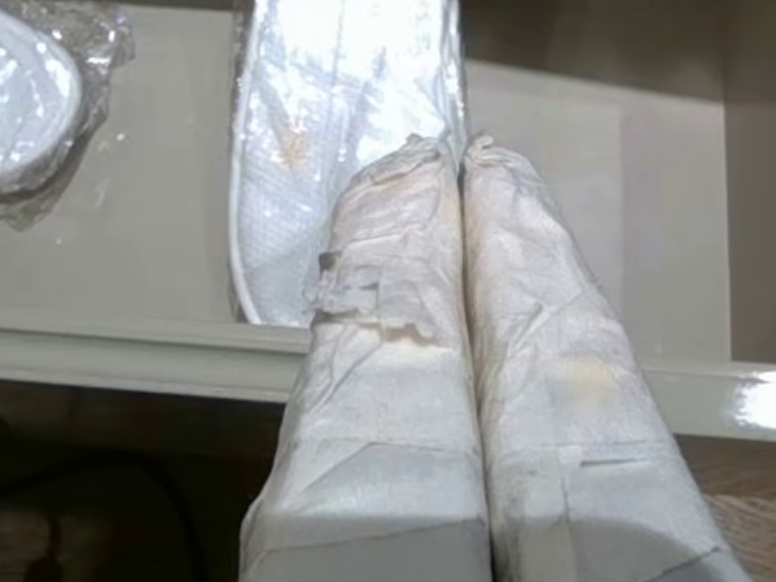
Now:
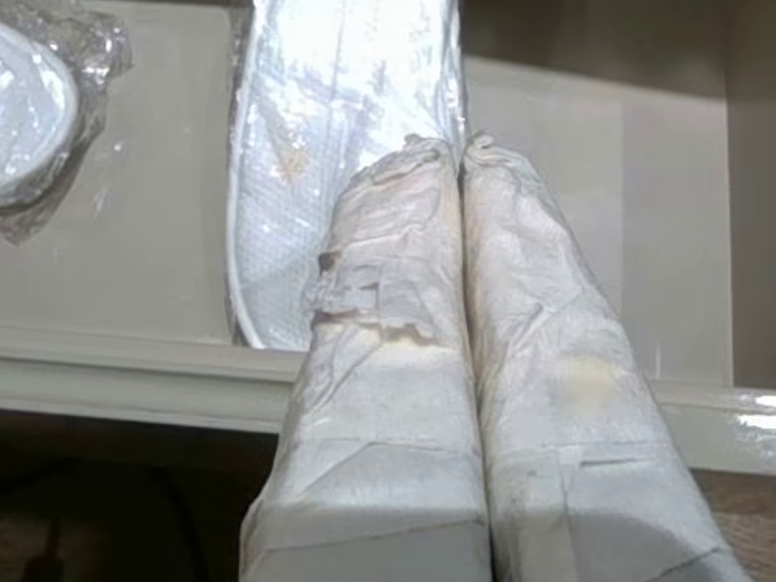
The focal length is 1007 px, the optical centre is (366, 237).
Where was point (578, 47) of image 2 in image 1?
[576, 36]
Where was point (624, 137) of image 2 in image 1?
[623, 135]
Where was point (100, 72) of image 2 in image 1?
[103, 62]
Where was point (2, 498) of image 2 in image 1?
[6, 491]
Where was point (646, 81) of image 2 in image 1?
[643, 69]
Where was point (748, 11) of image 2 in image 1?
out of view
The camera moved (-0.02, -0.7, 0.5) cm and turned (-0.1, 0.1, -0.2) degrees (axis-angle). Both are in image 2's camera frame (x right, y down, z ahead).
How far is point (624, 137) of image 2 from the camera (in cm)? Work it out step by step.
In image 1: (623, 135)
Lens distortion: small
With the camera's turn undone = (623, 135) rotated by (0.1, -0.1, 0.2) degrees = (622, 134)
Parallax in y = 134 − 137 = -3 px, too small to triangulate
Estimated depth ≈ 47.5 cm
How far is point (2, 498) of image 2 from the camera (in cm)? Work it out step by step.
In image 1: (6, 491)
Lens distortion: small
With the camera's turn undone = (6, 491) rotated by (0.1, -0.1, 0.2) degrees = (3, 488)
Parallax in y = 488 − 498 = -10 px
Pixels from centre = 488 − 237 = 251 px
Depth = (focal length × move down − pixels from centre × move ahead) ÷ parallax = (1007 × (-0.7) − 251 × 0.5) ÷ (-10) = (-704.9 − 125.5) ÷ (-10) = -830.4 ÷ (-10) = 83.0 cm
